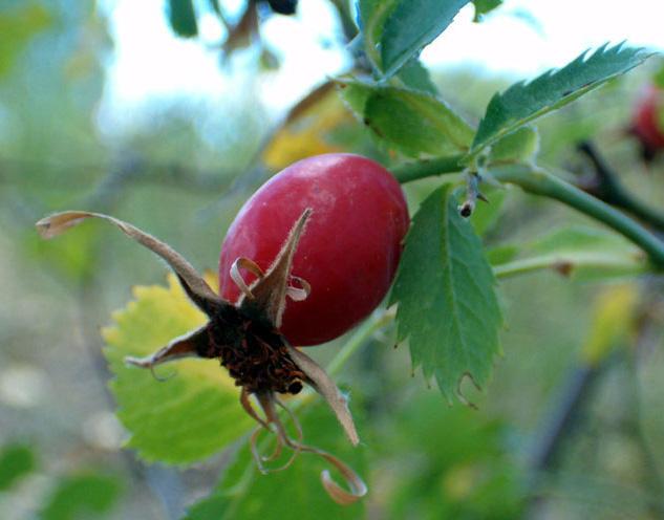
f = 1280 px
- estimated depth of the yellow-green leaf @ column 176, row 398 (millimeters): 150
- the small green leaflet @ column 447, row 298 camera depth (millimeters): 124
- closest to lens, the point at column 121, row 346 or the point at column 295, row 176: point at column 295, row 176
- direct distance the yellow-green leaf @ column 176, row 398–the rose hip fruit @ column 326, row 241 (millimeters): 42
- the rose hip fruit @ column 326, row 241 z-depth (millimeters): 116
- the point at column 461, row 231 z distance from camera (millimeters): 124
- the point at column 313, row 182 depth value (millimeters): 118
